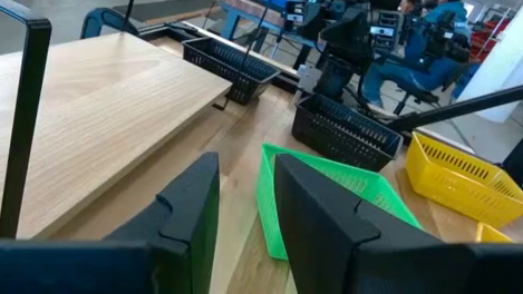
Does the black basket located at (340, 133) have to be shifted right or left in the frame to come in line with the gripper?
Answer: left
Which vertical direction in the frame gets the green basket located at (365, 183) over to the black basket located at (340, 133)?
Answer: up
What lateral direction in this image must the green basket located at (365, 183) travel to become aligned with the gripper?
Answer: left
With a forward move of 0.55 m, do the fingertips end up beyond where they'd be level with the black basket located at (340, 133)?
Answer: yes
